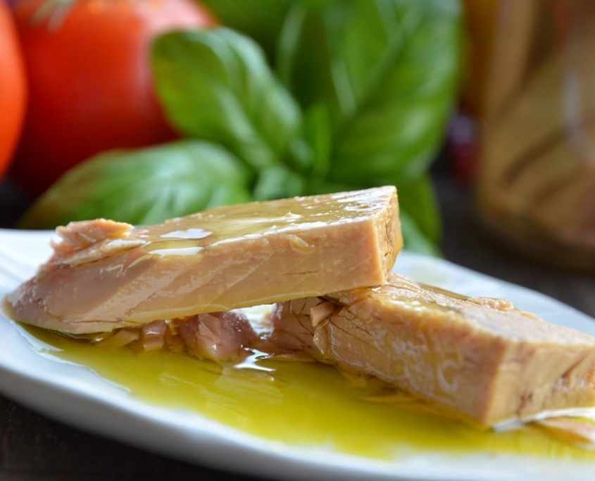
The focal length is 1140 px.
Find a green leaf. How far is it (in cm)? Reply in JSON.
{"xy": [143, 185], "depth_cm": 30.3}
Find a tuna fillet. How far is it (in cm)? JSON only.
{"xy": [213, 262], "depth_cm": 22.4}
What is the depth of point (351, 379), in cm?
22.5
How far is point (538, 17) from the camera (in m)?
0.354
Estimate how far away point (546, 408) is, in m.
0.215
